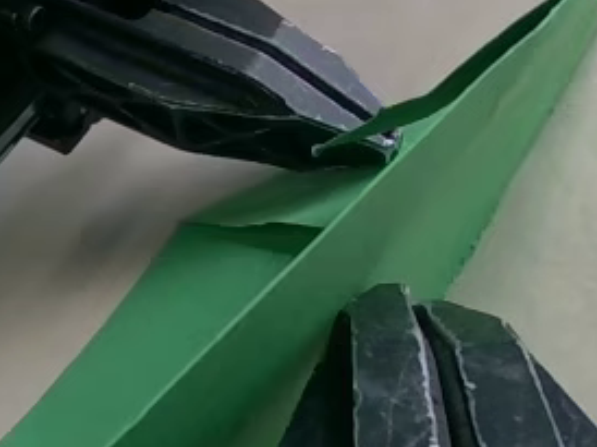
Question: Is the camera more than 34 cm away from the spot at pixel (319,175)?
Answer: no

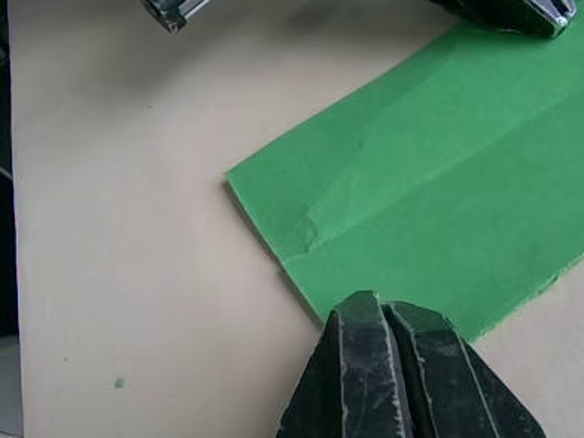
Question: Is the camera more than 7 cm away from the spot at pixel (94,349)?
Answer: yes

